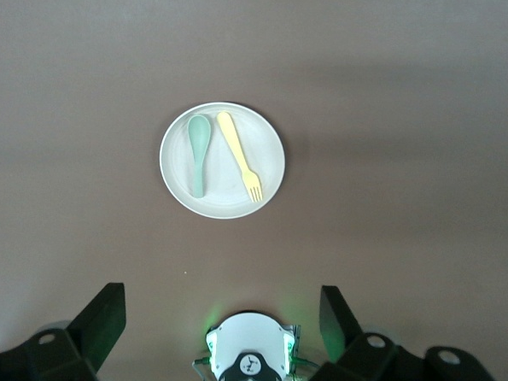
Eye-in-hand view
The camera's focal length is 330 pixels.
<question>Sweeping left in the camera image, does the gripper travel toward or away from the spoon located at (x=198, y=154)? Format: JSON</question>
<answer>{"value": "toward"}</answer>
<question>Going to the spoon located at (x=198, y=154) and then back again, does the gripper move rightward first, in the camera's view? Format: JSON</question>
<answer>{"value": "no"}</answer>
